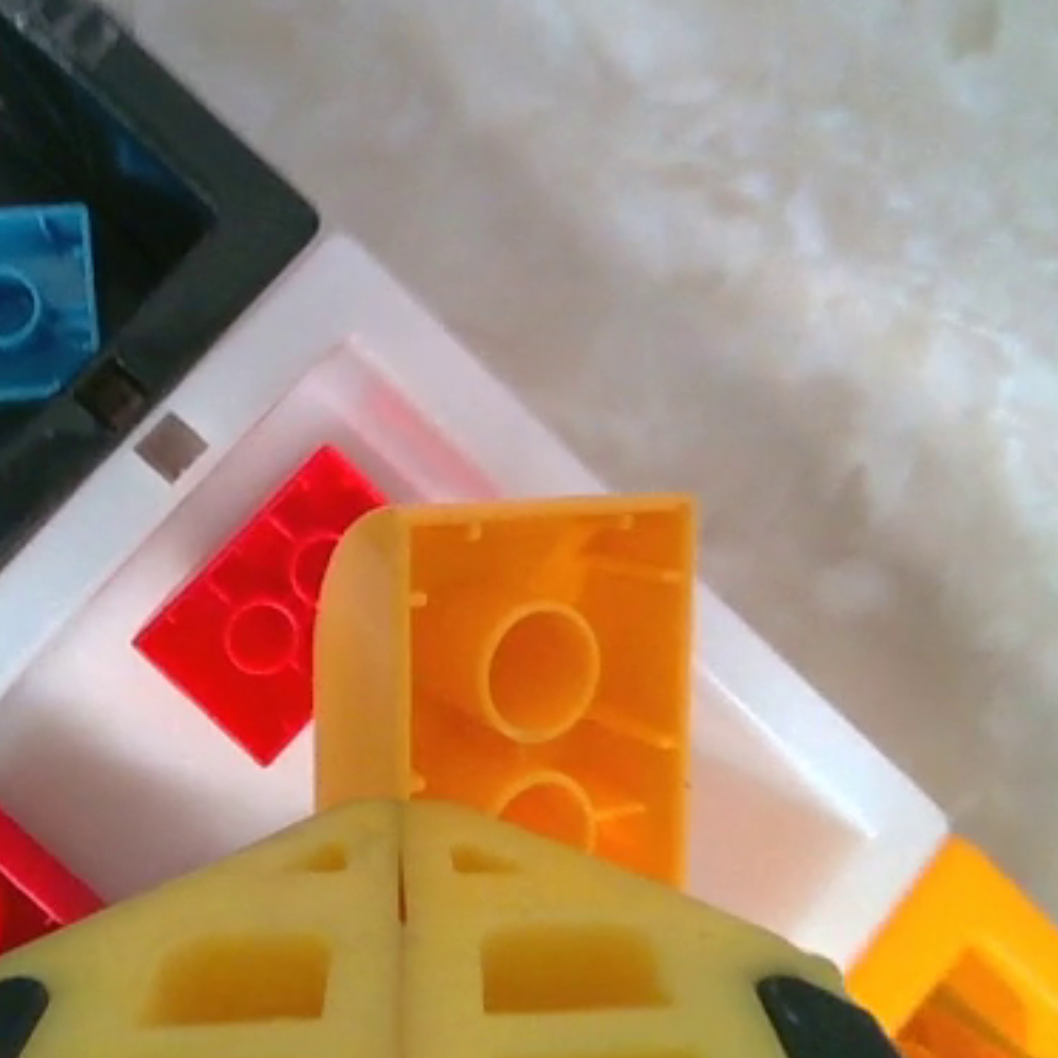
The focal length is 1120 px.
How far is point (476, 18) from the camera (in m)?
0.229
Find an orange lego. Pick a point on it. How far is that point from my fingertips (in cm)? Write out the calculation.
Where the fingertips would meet: at (397, 858), depth ≈ 9.3 cm
Orange lego: at (499, 644), depth ≈ 11.2 cm
Ahead = object depth - fingertip depth = 11.2 - 9.3 = 1.9 cm
Right of the fingertips ≈ 1.0 cm
Down from the fingertips ≈ -1.4 cm
Total distance = sqrt(ahead^2 + right^2 + down^2) = sqrt(1.9^2 + 1.0^2 + (-1.4)^2) = 2.6 cm
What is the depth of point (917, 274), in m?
0.245
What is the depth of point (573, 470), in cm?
14.7
